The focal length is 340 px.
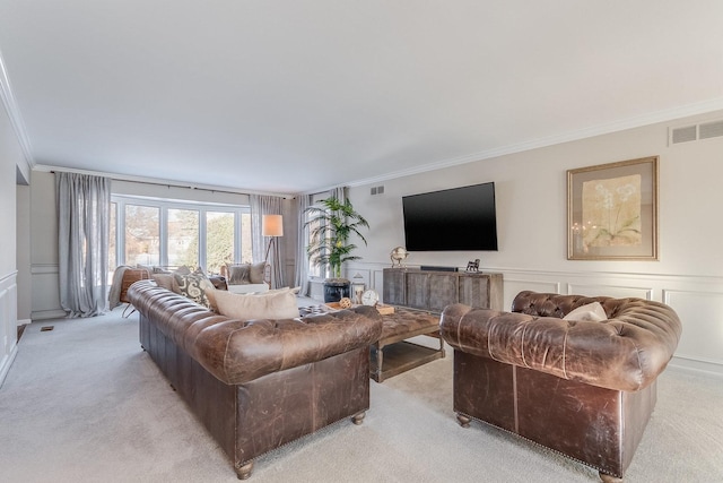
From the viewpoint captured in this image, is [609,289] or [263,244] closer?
[609,289]

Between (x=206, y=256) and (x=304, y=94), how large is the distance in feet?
16.8

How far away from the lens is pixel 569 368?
4.98ft

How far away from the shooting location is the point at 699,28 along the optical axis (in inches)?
78.0

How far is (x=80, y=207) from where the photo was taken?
5.32m

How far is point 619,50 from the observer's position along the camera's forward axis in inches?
86.2

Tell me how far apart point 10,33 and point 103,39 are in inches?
20.4

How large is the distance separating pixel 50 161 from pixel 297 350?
553cm

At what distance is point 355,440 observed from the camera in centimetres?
195

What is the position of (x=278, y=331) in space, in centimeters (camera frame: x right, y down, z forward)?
(-40, 44, 166)

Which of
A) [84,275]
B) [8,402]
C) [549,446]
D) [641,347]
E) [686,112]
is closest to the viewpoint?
[641,347]

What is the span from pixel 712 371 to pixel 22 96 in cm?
638

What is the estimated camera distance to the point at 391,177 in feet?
18.9

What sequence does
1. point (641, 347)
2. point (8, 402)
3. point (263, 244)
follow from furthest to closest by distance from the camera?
1. point (263, 244)
2. point (8, 402)
3. point (641, 347)

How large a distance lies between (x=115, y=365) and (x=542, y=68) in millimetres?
4311

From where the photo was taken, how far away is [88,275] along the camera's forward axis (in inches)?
211

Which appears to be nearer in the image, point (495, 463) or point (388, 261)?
point (495, 463)

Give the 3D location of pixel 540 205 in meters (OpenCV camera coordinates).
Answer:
(2.15, -0.43, 4.08)

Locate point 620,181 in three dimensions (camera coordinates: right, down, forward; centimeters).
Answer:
(264, -61, 347)

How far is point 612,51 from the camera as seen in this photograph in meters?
2.20

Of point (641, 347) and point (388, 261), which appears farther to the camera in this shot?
point (388, 261)

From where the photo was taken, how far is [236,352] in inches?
58.8

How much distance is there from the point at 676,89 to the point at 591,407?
2756 mm
